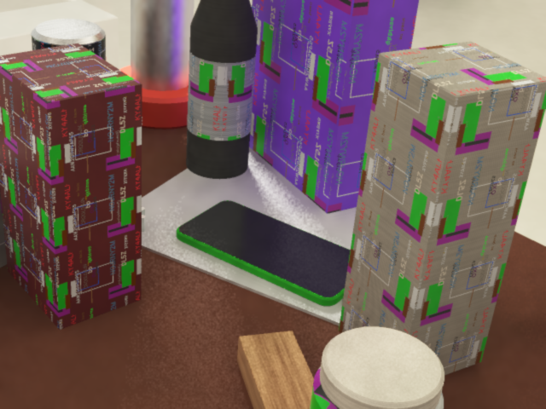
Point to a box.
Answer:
(71,181)

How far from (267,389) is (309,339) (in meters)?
0.088

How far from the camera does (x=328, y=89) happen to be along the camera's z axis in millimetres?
717

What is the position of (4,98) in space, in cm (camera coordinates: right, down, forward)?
(-17.6, -7.0, 56.0)

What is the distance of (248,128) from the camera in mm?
795

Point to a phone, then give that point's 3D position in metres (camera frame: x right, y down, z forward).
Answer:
(270, 250), at (-0.002, 0.037, 0.683)

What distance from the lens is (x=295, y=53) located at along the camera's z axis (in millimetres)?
753

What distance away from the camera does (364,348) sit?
0.451 meters

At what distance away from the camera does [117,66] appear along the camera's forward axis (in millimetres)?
2397

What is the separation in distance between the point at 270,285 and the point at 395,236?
15.5cm

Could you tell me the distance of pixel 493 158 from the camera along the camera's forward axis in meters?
0.496

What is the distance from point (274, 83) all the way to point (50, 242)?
30.9cm

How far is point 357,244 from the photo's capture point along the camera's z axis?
22.36 inches

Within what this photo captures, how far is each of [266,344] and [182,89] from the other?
1.341ft

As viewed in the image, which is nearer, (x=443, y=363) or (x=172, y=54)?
(x=443, y=363)

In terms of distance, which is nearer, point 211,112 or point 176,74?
point 211,112

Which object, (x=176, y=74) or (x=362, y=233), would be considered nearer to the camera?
(x=362, y=233)

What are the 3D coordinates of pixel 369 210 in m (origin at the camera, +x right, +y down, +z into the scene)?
(0.062, 0.004, 0.549)

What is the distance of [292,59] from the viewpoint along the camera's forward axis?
760 millimetres
